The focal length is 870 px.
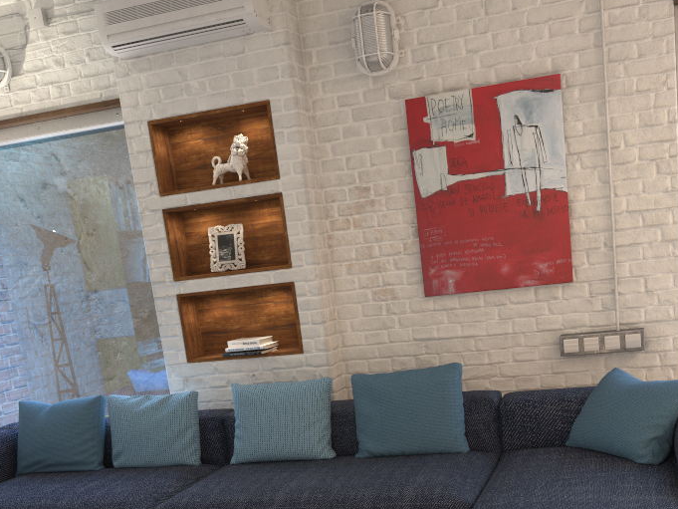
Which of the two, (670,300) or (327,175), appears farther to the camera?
(327,175)

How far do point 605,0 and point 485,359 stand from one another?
1.72 meters

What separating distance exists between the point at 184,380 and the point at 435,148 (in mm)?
1809

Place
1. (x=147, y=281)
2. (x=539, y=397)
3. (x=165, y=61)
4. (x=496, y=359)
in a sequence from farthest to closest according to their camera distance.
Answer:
(x=147, y=281), (x=165, y=61), (x=496, y=359), (x=539, y=397)

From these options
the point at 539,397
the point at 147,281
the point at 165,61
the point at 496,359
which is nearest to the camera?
the point at 539,397

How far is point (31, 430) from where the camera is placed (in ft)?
15.2

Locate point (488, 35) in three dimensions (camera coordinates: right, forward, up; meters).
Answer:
(0.71, 4.39, 1.00)

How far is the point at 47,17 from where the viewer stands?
16.9ft

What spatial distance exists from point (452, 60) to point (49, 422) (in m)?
2.75

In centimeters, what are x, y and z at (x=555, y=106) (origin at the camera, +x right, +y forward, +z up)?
(101, 426, 67)

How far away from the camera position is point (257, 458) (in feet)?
13.6

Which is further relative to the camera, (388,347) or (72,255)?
(72,255)

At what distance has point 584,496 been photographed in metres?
2.98

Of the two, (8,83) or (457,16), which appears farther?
(8,83)

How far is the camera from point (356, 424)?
4067 mm

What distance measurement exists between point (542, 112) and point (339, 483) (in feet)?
6.55

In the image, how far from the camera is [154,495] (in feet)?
12.7

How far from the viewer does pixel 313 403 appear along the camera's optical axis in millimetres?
4129

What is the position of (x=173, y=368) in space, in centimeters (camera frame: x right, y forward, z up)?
(-91, 481, -62)

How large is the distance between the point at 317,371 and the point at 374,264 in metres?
0.63

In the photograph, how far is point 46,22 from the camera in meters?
5.14

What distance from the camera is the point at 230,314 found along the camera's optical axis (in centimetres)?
488

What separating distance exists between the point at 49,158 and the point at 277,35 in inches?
64.5
